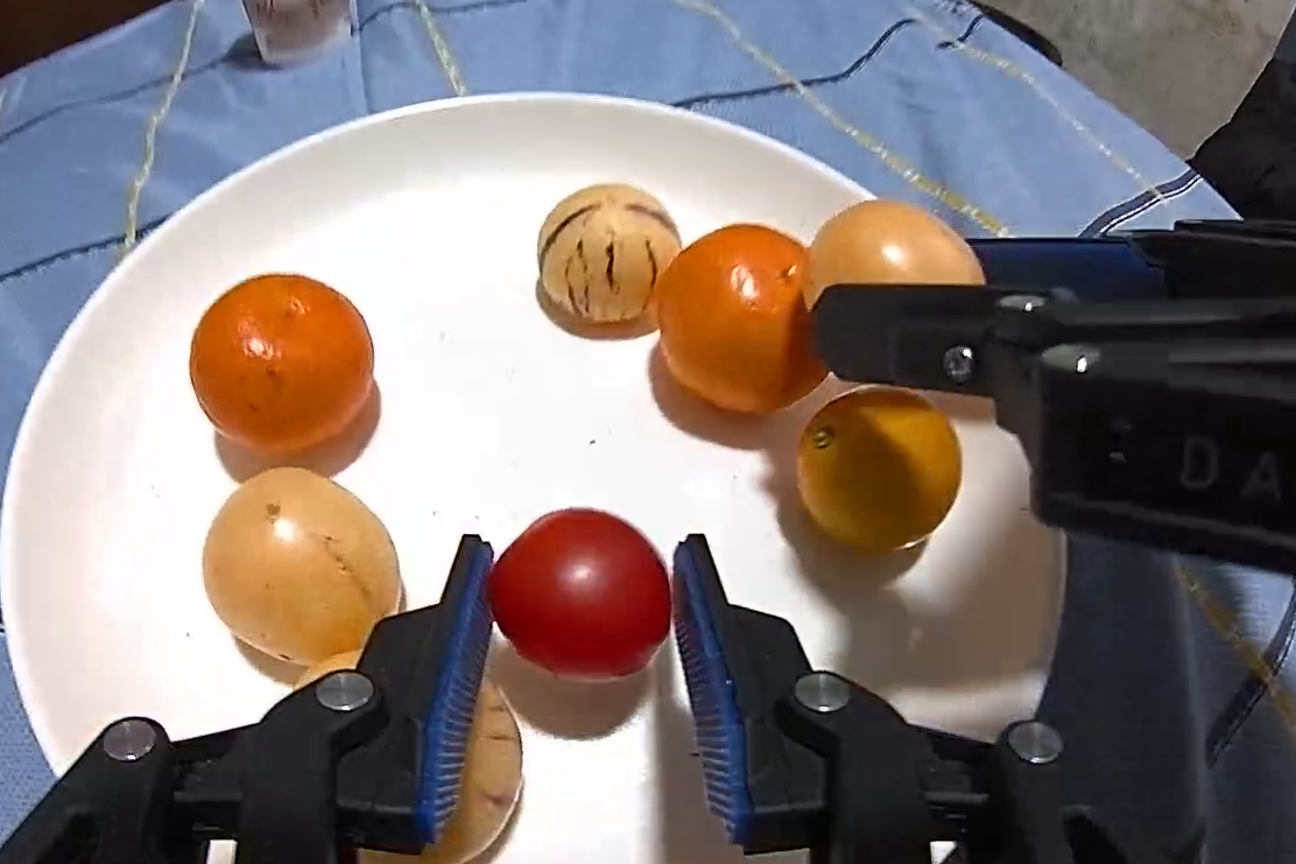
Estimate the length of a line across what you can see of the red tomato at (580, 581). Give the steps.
Real size ≈ 2.8 cm
Endpoints: (580, 507), (580, 679)
Size in the image = 679 − 507 = 172 px
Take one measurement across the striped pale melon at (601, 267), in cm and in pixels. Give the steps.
Real size ≈ 4.0 cm
Endpoints: (583, 325), (628, 185)
Size in the image = √((628 − 583)² + (325 − 185)²) = 147 px
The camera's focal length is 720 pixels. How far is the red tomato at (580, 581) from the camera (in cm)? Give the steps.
Distance = focal length × real size ÷ size in the image = 720 × 2.8 ÷ 172 = 11.7 cm
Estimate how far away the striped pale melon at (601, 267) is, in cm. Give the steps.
Distance = focal length × real size ÷ size in the image = 720 × 4.0 ÷ 147 = 19.6 cm
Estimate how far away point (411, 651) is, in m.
0.086
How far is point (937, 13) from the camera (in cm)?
37.1
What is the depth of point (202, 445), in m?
0.172
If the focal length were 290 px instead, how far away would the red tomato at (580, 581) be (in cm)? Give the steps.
Distance = focal length × real size ÷ size in the image = 290 × 2.8 ÷ 172 = 4.7 cm
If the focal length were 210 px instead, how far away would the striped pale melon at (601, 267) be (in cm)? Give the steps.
Distance = focal length × real size ÷ size in the image = 210 × 4.0 ÷ 147 = 5.7 cm
